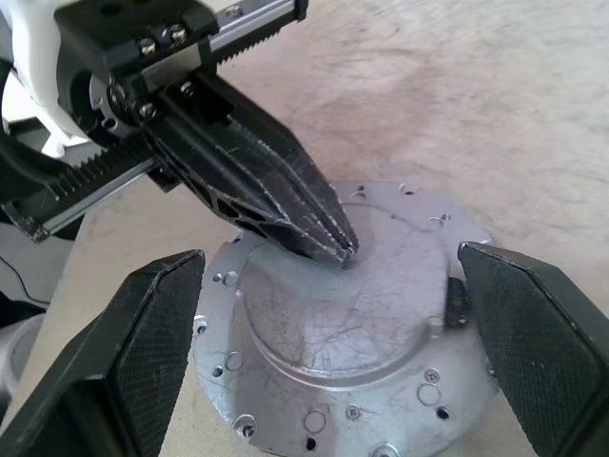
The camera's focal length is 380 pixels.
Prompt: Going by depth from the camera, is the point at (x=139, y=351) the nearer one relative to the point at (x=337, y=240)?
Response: Yep.

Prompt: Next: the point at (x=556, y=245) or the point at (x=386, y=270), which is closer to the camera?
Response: point at (x=386, y=270)

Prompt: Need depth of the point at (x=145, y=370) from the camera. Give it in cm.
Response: 6

